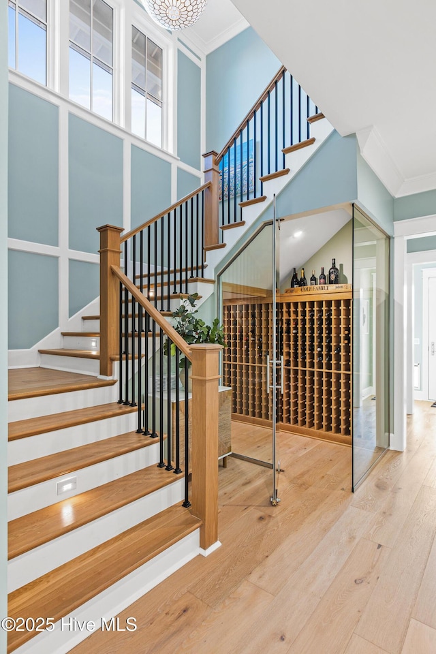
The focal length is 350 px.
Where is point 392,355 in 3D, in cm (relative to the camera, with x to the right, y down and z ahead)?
(181, 29, 369)

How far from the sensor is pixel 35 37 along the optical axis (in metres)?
3.61

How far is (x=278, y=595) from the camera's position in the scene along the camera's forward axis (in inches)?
66.1

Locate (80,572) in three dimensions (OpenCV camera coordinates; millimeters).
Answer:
(-593, 1055, 1521)

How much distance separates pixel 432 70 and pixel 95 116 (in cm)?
342

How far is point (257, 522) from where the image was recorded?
89.6 inches

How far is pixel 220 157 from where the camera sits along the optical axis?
3.75 meters

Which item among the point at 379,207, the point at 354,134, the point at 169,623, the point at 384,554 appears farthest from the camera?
the point at 379,207

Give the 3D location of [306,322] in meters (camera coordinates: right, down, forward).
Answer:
(1.06, -0.05, 4.24)

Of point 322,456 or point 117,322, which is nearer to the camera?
point 117,322

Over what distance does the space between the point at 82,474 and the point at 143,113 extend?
15.1 ft

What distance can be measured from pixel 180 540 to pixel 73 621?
580 millimetres

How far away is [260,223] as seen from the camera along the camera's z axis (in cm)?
331

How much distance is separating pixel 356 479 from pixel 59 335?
312 centimetres

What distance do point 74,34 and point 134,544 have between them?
5.03 m

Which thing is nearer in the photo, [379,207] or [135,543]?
[135,543]

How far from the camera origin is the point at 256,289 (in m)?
3.01

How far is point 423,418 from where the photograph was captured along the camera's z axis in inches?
194

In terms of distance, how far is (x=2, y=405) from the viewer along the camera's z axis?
3.58 ft

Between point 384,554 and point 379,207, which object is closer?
point 384,554

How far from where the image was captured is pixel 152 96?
4855 mm

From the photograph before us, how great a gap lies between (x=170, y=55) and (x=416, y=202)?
398 cm

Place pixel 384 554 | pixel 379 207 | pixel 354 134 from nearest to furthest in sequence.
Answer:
pixel 384 554
pixel 354 134
pixel 379 207
